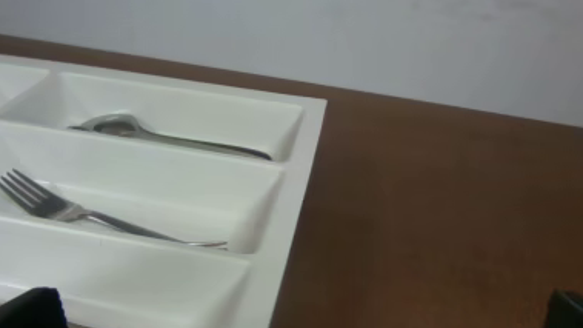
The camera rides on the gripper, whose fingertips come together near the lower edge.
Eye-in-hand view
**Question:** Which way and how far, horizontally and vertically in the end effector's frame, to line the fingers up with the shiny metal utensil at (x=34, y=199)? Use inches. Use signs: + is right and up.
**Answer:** -8.0, -5.3

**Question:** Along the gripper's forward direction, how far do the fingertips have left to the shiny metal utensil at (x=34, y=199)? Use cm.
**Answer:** 24.9

